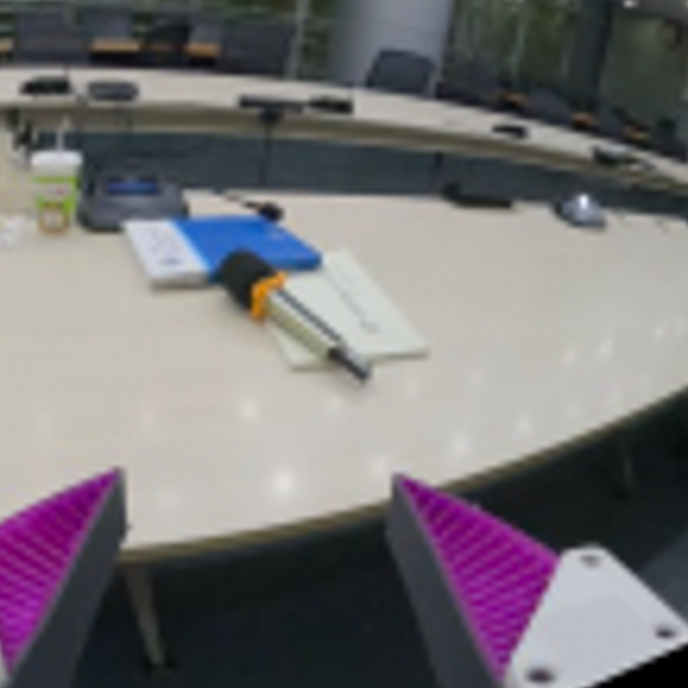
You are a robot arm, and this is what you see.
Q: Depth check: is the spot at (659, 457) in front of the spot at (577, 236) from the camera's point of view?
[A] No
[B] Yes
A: [A] No
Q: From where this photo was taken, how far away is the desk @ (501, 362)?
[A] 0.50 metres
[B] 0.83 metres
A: [B] 0.83 metres
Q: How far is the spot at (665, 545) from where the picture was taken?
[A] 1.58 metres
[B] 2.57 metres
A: [A] 1.58 metres
